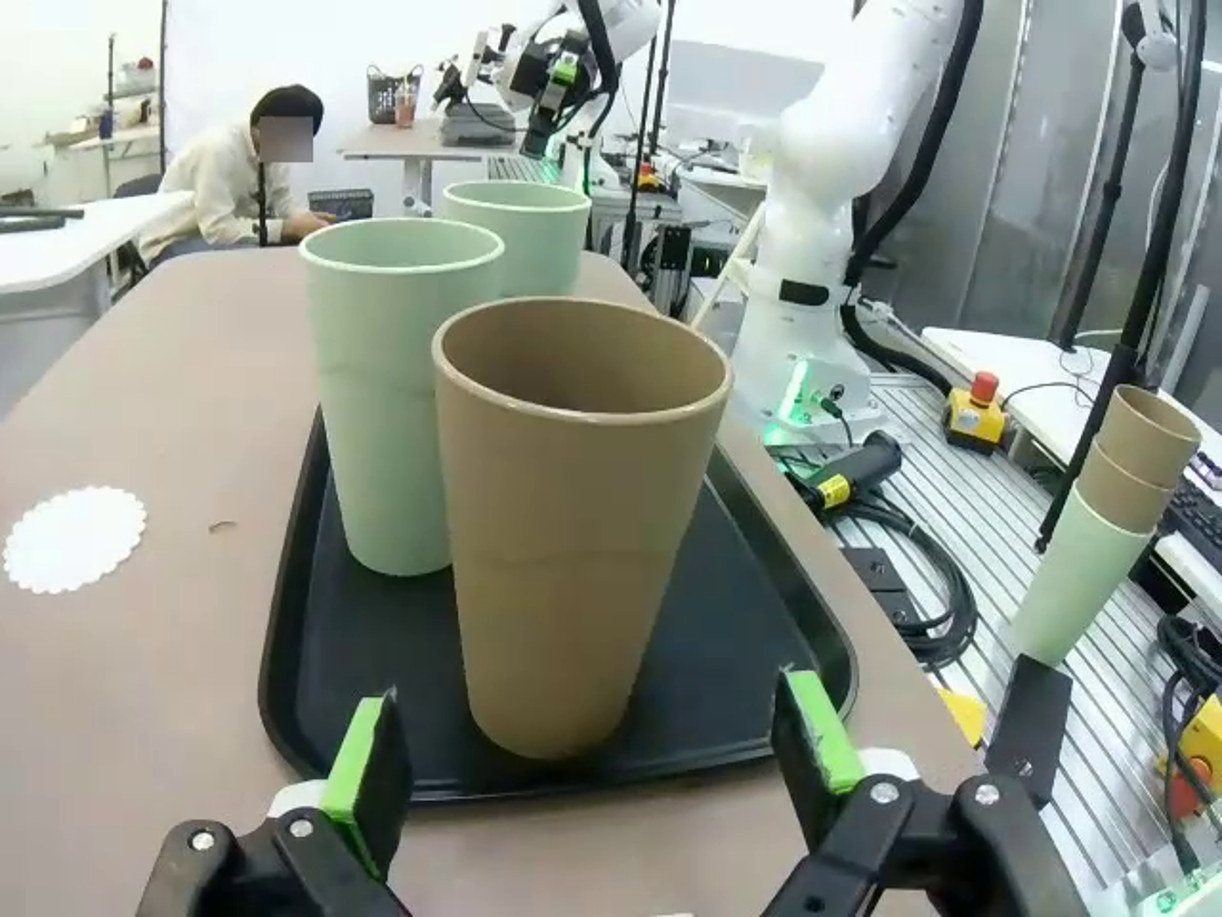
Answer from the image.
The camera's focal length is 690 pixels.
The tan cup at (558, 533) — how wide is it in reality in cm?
7.0 cm
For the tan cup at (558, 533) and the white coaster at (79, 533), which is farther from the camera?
The white coaster
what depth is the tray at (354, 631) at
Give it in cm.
29.2 cm
